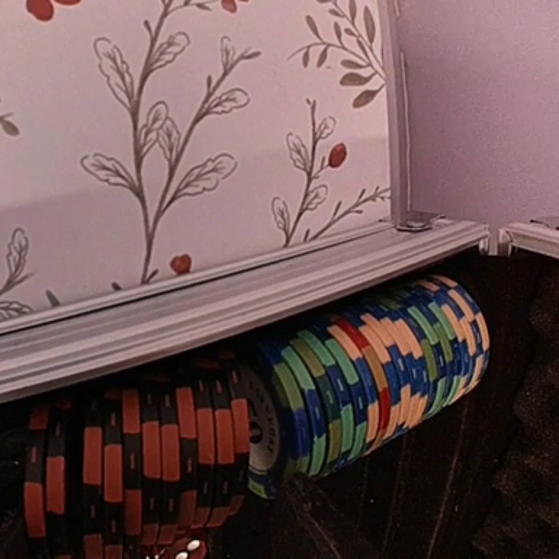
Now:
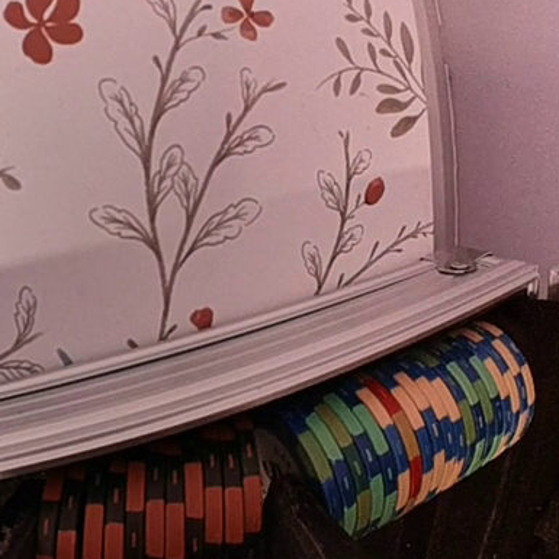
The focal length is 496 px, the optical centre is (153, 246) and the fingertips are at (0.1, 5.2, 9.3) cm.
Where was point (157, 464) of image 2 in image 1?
[149, 390]
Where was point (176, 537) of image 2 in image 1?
[172, 458]
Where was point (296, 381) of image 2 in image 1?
[278, 309]
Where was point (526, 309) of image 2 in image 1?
[478, 266]
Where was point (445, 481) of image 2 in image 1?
[411, 416]
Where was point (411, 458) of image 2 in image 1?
[380, 389]
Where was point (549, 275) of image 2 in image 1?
[498, 234]
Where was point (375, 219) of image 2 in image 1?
[338, 181]
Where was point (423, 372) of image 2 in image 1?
[386, 314]
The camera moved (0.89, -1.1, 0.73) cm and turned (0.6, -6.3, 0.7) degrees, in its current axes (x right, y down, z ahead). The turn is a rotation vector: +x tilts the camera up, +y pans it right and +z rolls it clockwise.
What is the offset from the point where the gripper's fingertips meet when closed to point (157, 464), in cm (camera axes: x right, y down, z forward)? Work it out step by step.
In image 1: (149, 390)
Lens distortion: too large to triangulate
Estimated depth ≈ 8.4 cm
Right of the camera ≈ 0.1 cm
Down from the camera ≈ 3.9 cm
From the fingertips = (right, down, depth) - fingertips = (0.1, 3.9, 8.4) - (0.1, 5.2, 9.3) = (0.0, -1.3, -0.9) cm
Between the fingers? maybe
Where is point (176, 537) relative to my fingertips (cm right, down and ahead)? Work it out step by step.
In image 1: (172, 458)
Lens distortion: too large to triangulate
Estimated depth ≈ 7.5 cm
Right of the camera ≈ 0.4 cm
Down from the camera ≈ 5.0 cm
From the fingertips = (right, down, depth) - fingertips = (0.4, 5.0, 7.5) - (0.1, 5.2, 9.3) = (0.3, -0.2, -1.8) cm
Between the fingers? maybe
